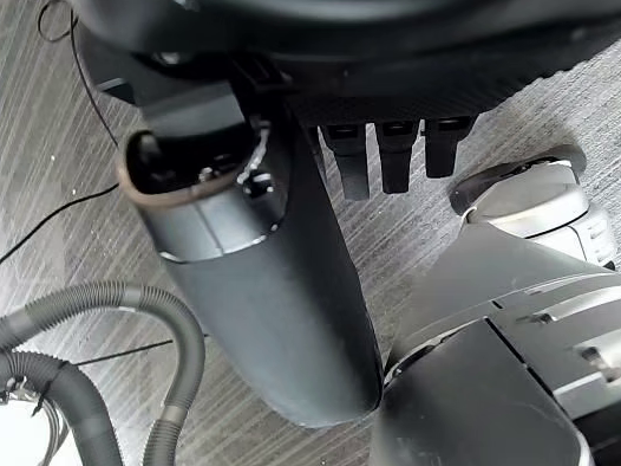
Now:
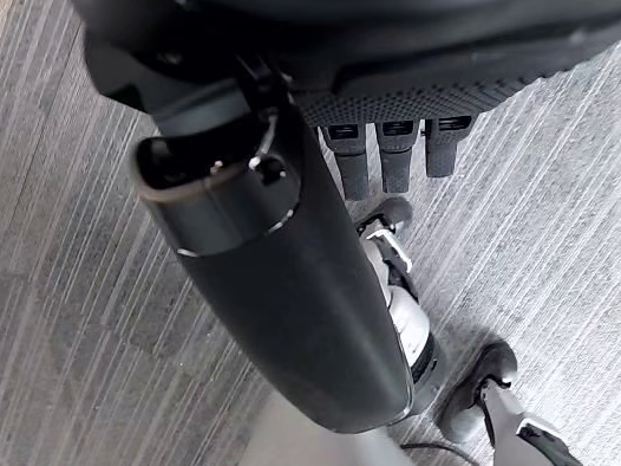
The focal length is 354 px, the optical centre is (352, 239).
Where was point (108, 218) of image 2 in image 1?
hidden
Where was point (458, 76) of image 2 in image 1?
on the gripper
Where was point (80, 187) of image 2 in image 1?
hidden
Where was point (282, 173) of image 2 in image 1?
on the gripper
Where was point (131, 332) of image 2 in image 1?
hidden
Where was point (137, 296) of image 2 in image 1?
hidden
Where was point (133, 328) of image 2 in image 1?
hidden
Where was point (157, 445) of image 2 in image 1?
hidden
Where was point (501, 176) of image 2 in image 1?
out of view
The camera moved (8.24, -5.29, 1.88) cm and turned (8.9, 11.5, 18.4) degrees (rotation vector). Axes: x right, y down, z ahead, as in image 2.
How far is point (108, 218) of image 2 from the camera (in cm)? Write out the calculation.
In image 1: hidden, so can't triangulate
Estimated depth ≈ 63.2 cm
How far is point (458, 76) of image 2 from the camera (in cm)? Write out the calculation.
In image 1: it moves with the camera, so can't triangulate
Estimated depth ≈ 6.4 cm
